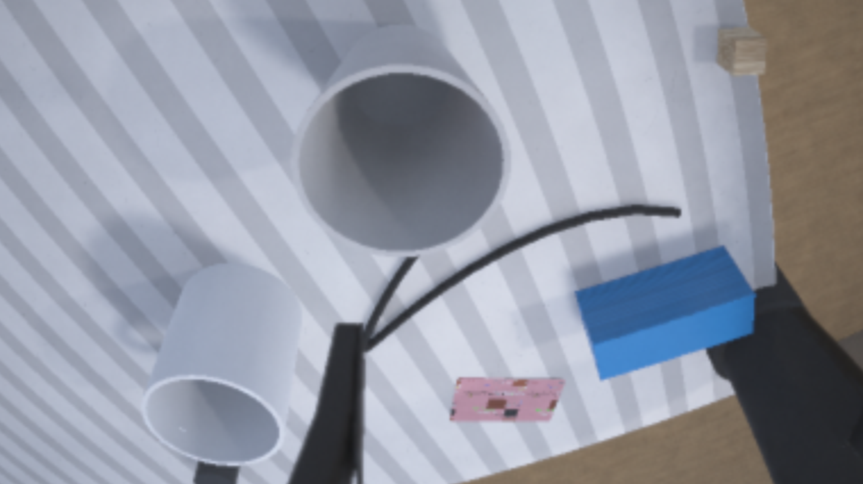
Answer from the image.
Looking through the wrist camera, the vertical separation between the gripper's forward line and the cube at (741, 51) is 3.8 cm up.
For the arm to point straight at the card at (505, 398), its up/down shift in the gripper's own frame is 24.9 cm down.
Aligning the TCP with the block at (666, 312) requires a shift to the right.
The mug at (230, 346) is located 24.6 cm from the end effector's fingertips.
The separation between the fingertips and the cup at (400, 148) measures 20.0 cm.
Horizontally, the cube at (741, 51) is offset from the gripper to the right.
